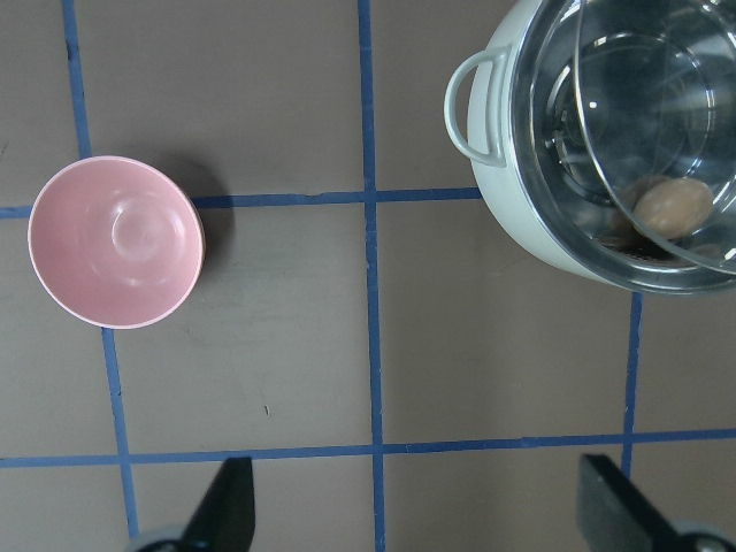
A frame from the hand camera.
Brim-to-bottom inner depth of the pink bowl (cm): 4.6
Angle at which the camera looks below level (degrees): 79
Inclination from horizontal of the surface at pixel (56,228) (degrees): 58
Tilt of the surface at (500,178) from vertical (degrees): 9
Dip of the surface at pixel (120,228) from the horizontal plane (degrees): 7
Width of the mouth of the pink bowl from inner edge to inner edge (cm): 12.6
